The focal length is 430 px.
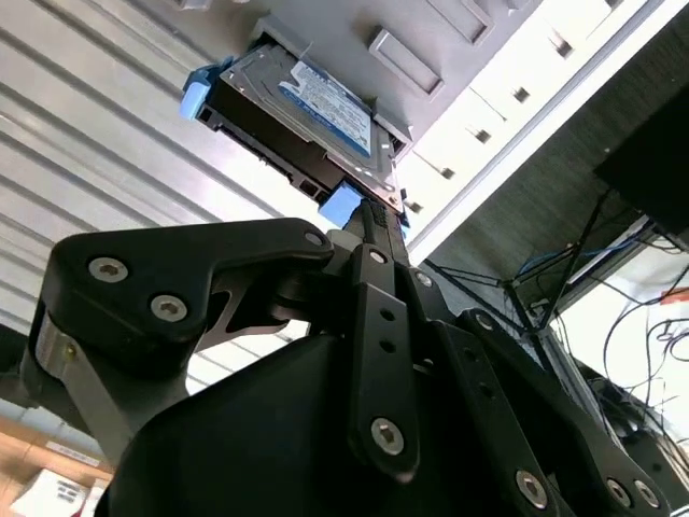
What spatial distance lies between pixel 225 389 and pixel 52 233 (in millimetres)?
413

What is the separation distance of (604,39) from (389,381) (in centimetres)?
33.0

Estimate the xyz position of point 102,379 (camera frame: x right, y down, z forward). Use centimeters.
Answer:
(-4.1, 2.1, 7.1)

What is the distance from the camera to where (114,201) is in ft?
1.234

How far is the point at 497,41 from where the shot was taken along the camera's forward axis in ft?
0.957

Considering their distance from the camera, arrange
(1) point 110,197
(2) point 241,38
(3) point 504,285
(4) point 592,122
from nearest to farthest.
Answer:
1. (2) point 241,38
2. (1) point 110,197
3. (4) point 592,122
4. (3) point 504,285

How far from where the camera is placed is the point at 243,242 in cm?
10.1

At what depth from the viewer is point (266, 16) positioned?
0.283 m

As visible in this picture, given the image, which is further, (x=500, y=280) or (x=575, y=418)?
(x=500, y=280)

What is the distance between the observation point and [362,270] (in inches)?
4.43

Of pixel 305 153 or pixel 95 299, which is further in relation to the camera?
pixel 305 153

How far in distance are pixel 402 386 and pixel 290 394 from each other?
0.020m

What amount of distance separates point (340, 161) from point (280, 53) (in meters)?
0.106

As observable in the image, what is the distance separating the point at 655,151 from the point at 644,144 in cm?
4.6

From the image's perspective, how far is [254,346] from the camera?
0.465 meters

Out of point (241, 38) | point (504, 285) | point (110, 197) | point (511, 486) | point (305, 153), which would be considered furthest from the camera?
point (504, 285)

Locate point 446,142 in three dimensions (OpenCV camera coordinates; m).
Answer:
(0.082, -0.090, 0.339)

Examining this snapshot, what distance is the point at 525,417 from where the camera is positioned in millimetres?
99

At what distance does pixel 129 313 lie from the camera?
0.071 m

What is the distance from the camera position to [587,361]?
1.410 m

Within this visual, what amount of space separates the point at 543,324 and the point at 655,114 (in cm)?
62.9

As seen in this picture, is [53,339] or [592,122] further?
[592,122]

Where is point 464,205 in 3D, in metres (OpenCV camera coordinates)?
(0.104, -0.043, 0.367)
